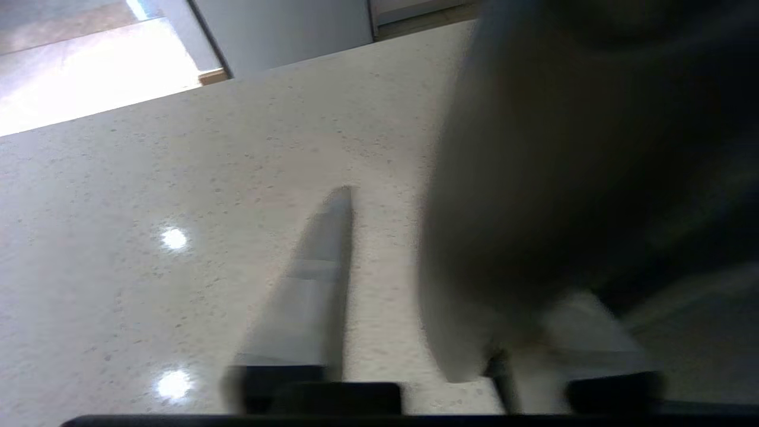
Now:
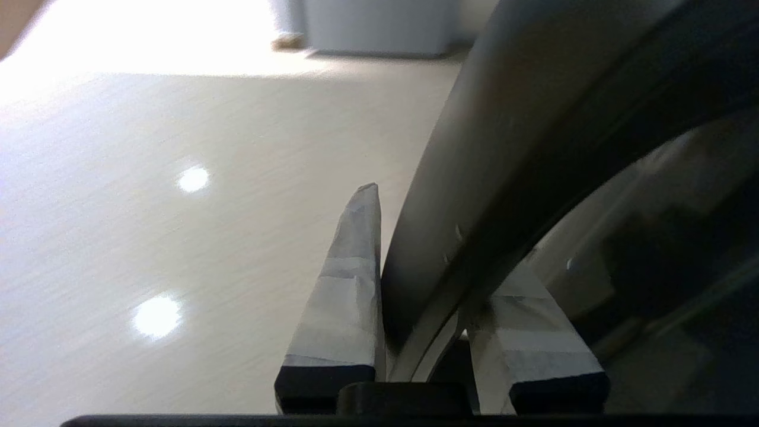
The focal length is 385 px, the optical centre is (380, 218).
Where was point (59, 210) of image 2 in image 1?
out of view
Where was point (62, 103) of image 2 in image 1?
out of view
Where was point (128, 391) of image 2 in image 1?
out of view
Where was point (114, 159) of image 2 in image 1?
out of view
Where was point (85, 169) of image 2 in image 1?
out of view
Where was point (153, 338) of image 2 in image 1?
out of view
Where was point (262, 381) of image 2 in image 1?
out of view
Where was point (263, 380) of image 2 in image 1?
out of view
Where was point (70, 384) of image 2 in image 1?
out of view
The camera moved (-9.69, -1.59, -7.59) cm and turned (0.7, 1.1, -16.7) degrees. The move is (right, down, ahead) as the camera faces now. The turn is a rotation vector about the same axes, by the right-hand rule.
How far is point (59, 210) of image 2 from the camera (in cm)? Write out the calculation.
In image 1: out of view, so can't triangulate
Depth by eye ≈ 35.8 cm
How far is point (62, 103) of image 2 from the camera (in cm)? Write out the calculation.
In image 1: out of view, so can't triangulate
Depth by eye ≈ 43.2 cm
